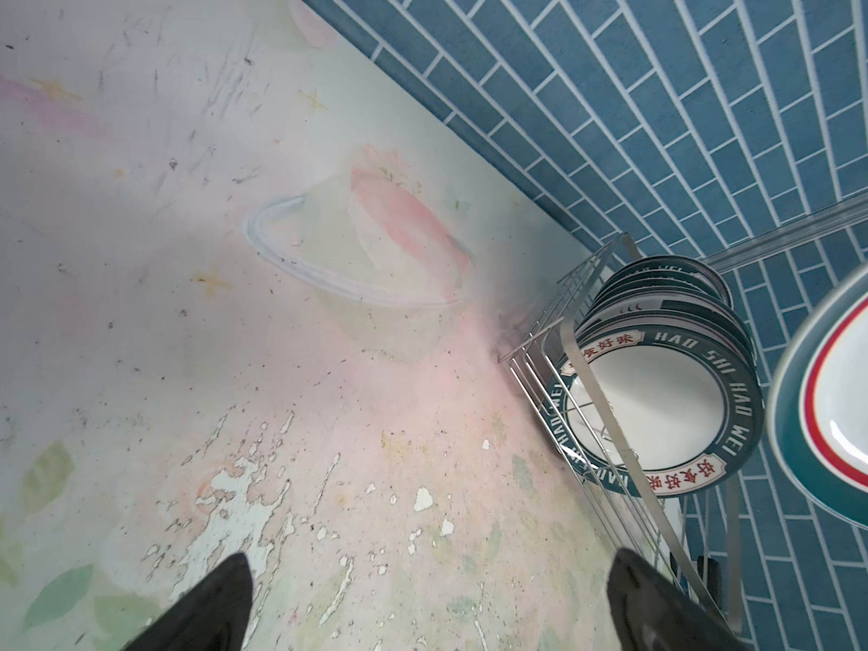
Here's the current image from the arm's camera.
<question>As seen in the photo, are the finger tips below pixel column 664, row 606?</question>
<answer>No.</answer>
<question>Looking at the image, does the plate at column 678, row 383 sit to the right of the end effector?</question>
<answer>Yes.</answer>
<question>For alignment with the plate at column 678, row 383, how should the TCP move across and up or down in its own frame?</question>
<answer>Right by 24.9 centimetres, down by 9.5 centimetres.</answer>
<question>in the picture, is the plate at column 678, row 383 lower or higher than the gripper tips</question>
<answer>Higher.</answer>
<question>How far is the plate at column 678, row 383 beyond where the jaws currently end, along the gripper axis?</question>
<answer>24.3 centimetres.</answer>
